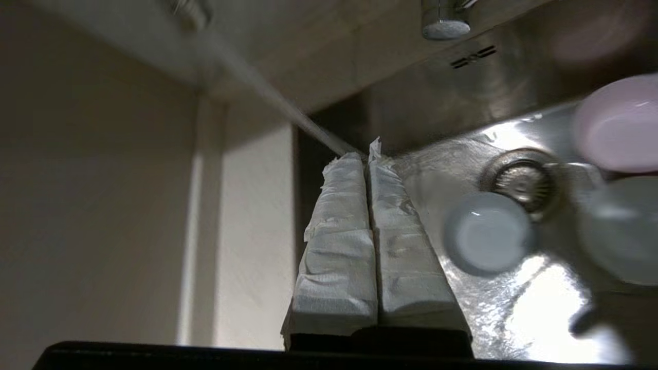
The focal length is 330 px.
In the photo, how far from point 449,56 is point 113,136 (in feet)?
1.495

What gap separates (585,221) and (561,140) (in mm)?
120

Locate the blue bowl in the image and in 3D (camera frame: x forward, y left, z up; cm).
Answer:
(488, 237), at (48.7, -23.5, -7.6)

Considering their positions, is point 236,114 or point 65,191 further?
point 236,114

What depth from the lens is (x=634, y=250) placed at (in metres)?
0.386

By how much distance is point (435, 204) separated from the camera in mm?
551

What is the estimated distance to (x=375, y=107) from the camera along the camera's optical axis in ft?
1.577

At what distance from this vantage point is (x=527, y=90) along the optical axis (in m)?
0.454

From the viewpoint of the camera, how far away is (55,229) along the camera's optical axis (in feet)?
1.244

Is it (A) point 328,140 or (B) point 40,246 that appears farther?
(A) point 328,140

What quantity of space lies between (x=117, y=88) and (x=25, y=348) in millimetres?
339

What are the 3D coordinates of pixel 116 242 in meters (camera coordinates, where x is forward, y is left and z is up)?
(0.429, 0.277, -0.074)

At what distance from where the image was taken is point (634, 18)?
355 millimetres

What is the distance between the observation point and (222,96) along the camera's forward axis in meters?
0.601

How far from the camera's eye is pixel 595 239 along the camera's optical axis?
410mm

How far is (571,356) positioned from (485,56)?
0.384 meters

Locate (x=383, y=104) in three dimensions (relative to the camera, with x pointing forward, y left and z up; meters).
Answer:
(0.474, -0.077, 0.117)
